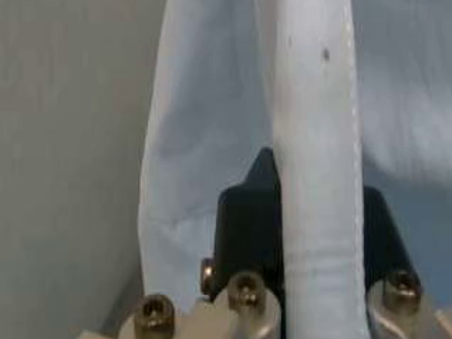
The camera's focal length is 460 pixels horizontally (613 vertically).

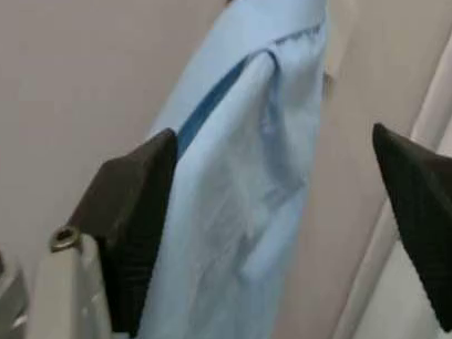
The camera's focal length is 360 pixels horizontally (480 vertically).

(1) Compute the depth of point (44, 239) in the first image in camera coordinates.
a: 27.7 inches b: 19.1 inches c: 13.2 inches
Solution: b
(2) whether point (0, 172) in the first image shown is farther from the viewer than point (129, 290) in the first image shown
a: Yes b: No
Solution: b
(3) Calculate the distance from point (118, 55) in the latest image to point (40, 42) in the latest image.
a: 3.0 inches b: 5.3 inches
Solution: a
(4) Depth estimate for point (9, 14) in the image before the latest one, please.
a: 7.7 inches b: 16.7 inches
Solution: b
